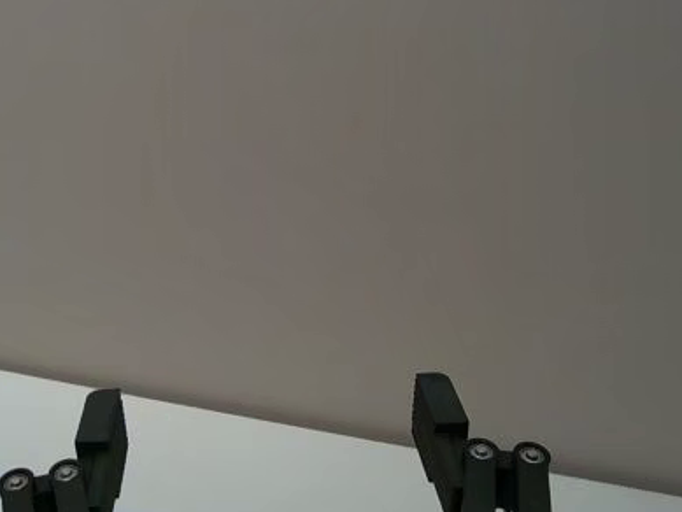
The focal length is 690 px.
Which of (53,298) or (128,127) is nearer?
(128,127)

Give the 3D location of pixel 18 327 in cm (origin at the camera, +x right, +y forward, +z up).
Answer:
(-23.5, 48.1, -5.2)

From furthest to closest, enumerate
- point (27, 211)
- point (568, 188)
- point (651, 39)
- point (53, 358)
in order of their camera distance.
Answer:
point (53, 358), point (27, 211), point (568, 188), point (651, 39)

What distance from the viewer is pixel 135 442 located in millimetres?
420

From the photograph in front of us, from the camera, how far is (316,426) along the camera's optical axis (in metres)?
0.485

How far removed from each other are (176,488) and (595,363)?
26.5cm

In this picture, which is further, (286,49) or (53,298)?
(53,298)

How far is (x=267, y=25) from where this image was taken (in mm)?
378

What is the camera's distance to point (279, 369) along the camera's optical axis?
1.547ft

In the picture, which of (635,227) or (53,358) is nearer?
(635,227)

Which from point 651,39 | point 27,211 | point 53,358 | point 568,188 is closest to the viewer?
point 651,39

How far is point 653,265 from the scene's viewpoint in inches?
16.42

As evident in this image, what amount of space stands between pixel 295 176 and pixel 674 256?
22.0 centimetres

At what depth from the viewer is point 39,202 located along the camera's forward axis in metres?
0.439

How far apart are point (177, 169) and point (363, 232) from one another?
4.77 inches

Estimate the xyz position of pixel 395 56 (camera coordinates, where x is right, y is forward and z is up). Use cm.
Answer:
(2.9, 38.0, 10.9)

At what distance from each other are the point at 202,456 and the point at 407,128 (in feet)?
0.756

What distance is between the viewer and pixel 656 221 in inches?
15.98

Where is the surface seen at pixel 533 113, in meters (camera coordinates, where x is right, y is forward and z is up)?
(0.104, 0.386, 0.078)

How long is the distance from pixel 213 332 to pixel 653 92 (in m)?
0.298

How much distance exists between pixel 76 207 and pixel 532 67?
0.290 metres

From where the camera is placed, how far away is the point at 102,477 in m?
0.139

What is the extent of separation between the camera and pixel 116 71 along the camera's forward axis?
1.301ft
